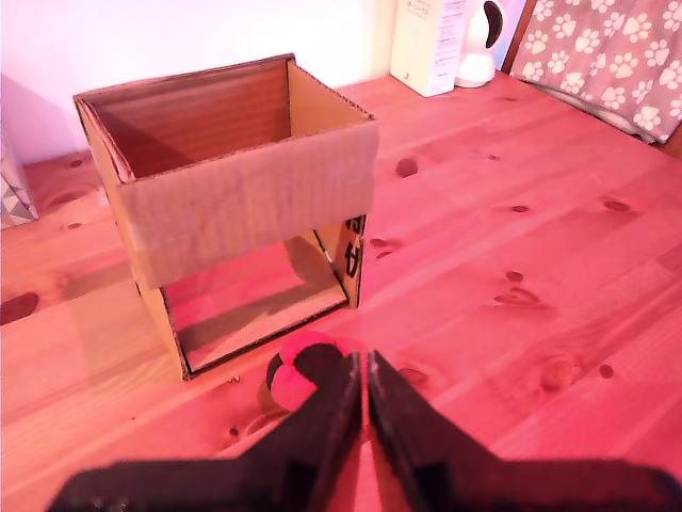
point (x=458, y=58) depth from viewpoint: 68.0 centimeters
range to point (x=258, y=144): 37.5 centimeters
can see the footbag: yes
